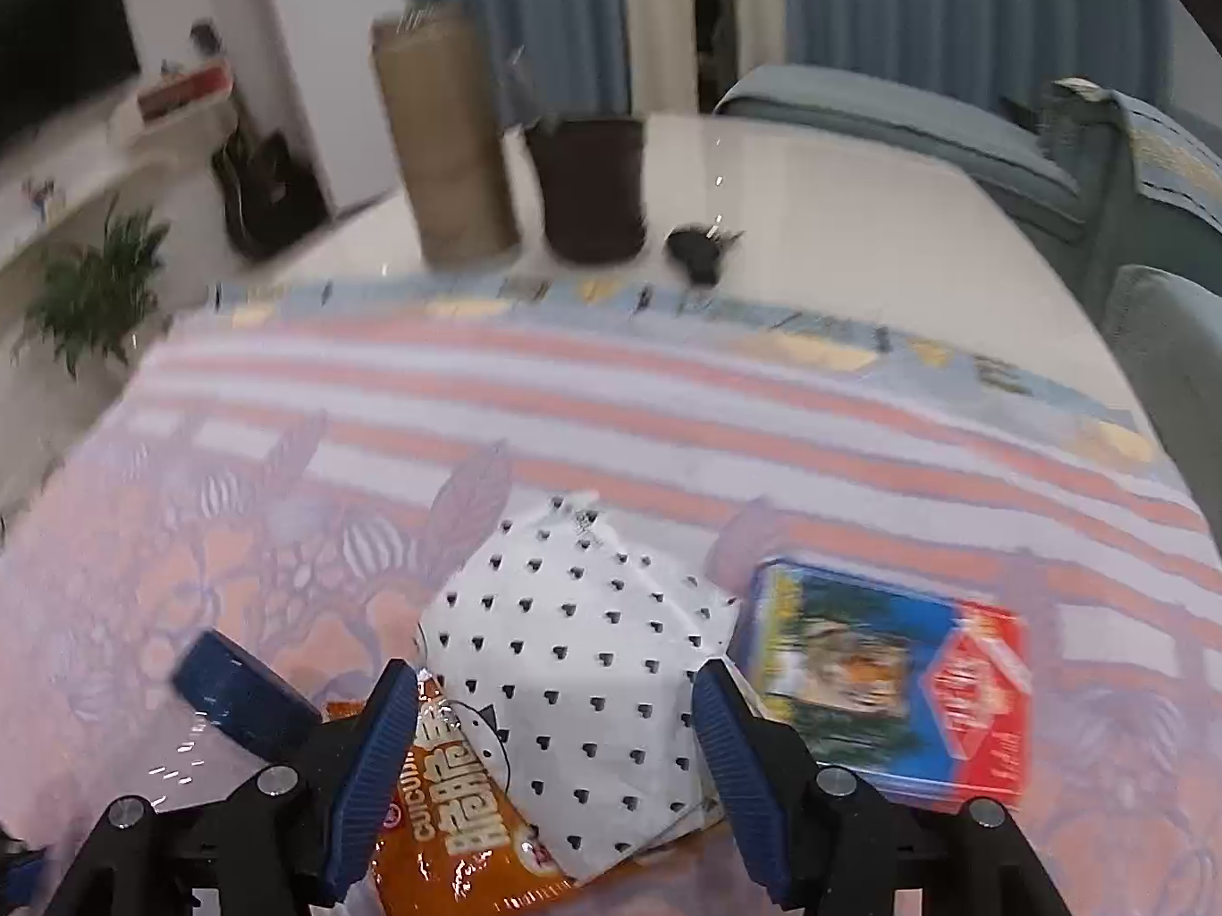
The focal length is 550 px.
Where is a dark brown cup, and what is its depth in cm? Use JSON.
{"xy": [589, 191], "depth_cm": 27.5}
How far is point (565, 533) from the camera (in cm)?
15.5
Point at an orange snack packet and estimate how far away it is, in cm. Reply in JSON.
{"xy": [464, 844], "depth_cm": 11.8}
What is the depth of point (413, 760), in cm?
13.5
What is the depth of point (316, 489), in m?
0.213
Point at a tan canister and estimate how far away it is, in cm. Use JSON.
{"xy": [455, 138], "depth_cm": 25.7}
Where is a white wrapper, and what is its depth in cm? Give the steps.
Location: (571, 675)
Edges: (476, 754), (728, 594)
Apparent size = √((728 − 476)² + (754 − 594)²) = 299 px
Real size ≈ 7.7 cm
Distance from the camera = focal length × real size / apparent size = 550 × 7.7 / 299 = 14.2 cm
